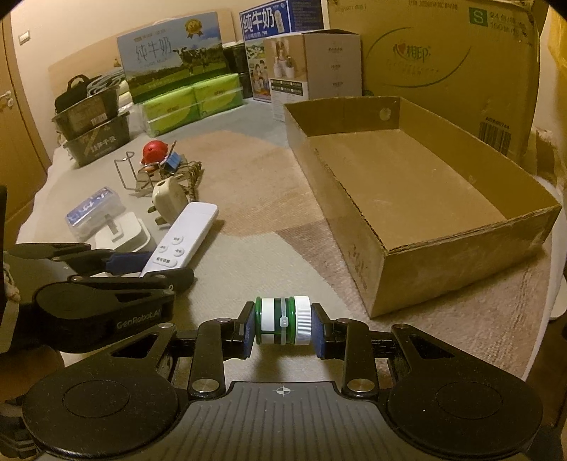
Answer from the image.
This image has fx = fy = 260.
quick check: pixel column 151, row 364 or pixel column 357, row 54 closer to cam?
pixel column 151, row 364

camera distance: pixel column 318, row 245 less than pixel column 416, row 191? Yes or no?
yes

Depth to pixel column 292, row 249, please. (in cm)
23.4

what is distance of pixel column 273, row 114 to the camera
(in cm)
50.9

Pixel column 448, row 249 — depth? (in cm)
13.5

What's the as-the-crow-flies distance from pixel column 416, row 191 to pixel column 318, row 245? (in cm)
14.5

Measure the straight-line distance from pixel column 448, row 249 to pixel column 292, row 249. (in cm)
13.3

